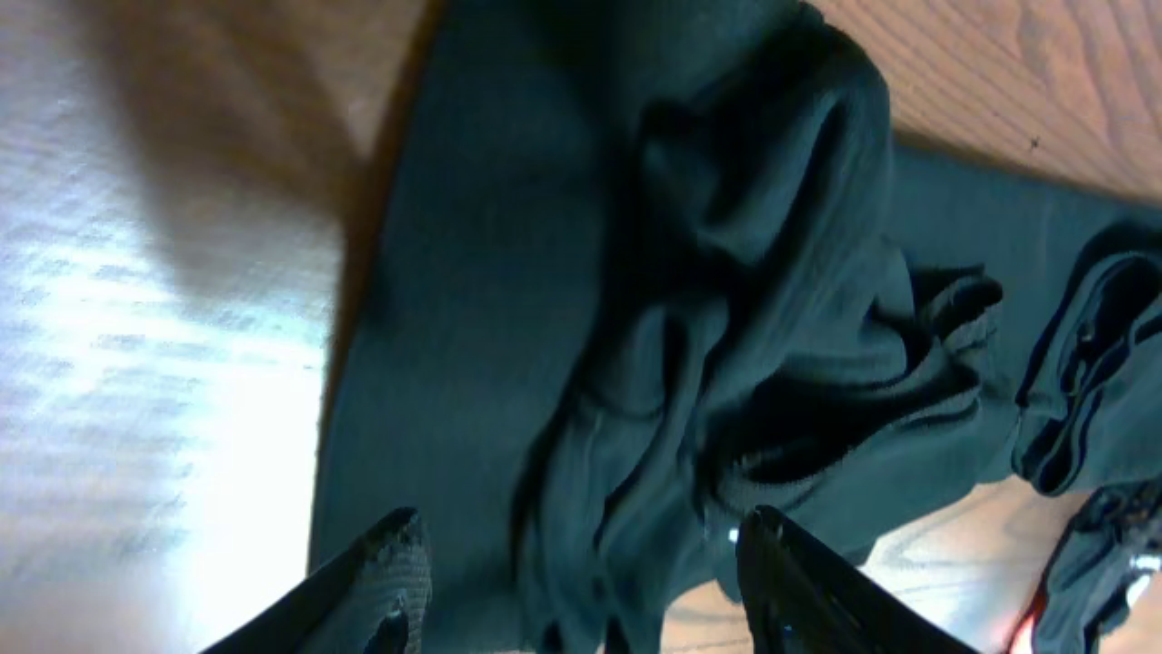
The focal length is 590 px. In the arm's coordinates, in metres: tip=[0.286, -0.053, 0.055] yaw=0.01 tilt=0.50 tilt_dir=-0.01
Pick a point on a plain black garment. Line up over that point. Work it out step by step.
Plain black garment: pixel (502, 293)
Spot straight below the gripper: (466, 372)
Error right in the image ≈ 0.010 m
Error up in the image ≈ 0.017 m
Image right, in the arm's axes = (cos(yaw), sin(yaw)) = (cos(0.01), sin(0.01)) = (1.000, 0.010)
Image up, in the arm's axes = (-sin(yaw), cos(yaw)) = (-0.010, 1.000)
Move = error right × image right + error up × image up = 0.010 × (1.000, 0.010) + 0.017 × (-0.010, 1.000) = (0.010, 0.017) m
Target = tip + move = (0.286, -0.053) + (0.010, 0.017) = (0.296, -0.036) m
Length of the move = √(0.010² + 0.017²) = 0.01972 m
Lined up before the move (within 0.02 m)? 0.01972 < 0.02, so yes
